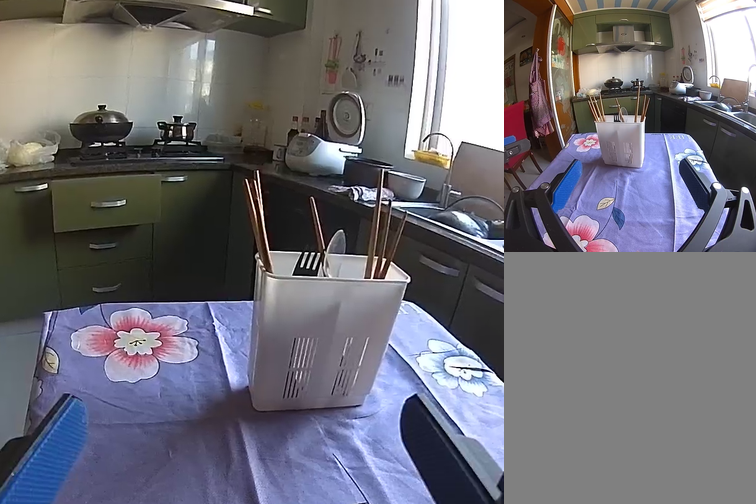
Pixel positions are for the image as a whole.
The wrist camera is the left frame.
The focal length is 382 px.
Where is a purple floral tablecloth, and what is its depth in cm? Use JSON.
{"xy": [186, 475], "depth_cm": 30.5}
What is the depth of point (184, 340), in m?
0.502
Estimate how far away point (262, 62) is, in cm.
220.5
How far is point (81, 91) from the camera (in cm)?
177.5
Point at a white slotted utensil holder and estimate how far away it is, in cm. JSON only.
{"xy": [324, 335], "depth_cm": 35.1}
